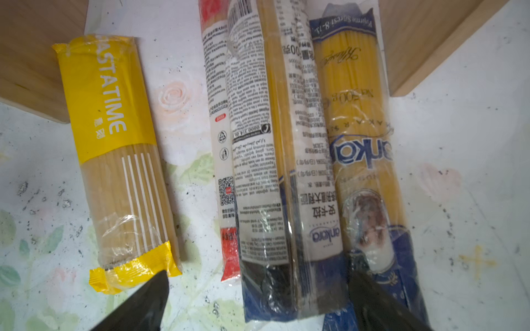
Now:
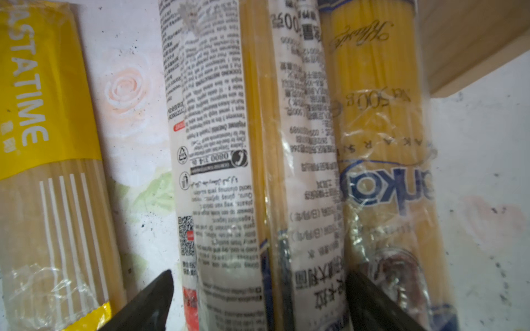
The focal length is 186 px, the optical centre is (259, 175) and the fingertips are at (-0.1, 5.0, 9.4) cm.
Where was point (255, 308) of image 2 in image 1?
[277, 215]
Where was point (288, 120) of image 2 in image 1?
[293, 107]
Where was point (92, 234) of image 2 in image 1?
[156, 194]
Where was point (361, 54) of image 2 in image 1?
[341, 68]
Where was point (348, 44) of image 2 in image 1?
[332, 62]
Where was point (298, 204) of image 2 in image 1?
[301, 155]
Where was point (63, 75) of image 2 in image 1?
[133, 86]
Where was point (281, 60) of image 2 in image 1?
[289, 72]
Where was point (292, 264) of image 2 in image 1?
[298, 189]
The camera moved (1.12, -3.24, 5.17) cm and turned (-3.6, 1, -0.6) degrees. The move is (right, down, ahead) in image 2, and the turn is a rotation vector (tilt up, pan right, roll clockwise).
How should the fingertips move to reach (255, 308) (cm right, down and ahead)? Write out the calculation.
Same point in image 1: (277, 215)
Lens distortion: small
Without the rotation = (277, 215) rotated by (3.6, -1, 0.6) degrees = (273, 203)
Disparity in y = 203 − 308 = -105 px
Pixels from centre = 203 − 175 = 28 px
Depth = (focal length × move down − pixels from centre × move ahead) / disparity = (186 × (-3.24) − 28 × 5.17) / (-105) = (-602.64 − 144.76) / (-105) = -747.4 / (-105) = 7.1 cm
Right of the camera ≈ -0.2 cm
Down from the camera ≈ 4.8 cm
Offset = (right, down, depth) − fingertips = (-0.2, 4.8, 7.1) − (-0.1, 5.0, 9.4) = (-0.1, -0.2, -2.3) cm
Is that point where the fingertips would close? maybe
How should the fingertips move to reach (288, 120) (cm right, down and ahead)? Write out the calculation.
Same point in image 1: (293, 107)
Lens distortion: small, but non-square pixels can throw off triangulation
Estimated depth ≈ 8.0 cm
Right of the camera ≈ 1.2 cm
Down from the camera ≈ -2.2 cm
Offset = (right, down, depth) − fingertips = (1.2, -2.2, 8.0) − (-0.1, 5.0, 9.4) = (1.3, -7.2, -1.4) cm
Is that point where the fingertips would close? no
